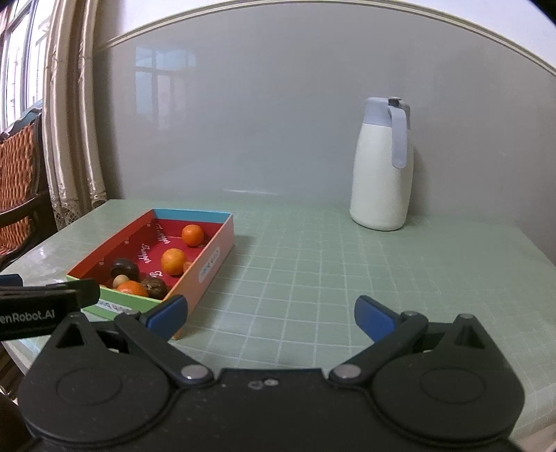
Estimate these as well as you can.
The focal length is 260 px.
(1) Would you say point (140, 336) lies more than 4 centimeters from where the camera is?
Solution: yes
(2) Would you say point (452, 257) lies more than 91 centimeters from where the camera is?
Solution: no
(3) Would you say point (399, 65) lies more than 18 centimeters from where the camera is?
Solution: yes
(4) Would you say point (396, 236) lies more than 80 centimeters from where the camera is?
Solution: no
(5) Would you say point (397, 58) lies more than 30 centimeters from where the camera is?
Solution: yes
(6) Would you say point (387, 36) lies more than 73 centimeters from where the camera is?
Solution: no
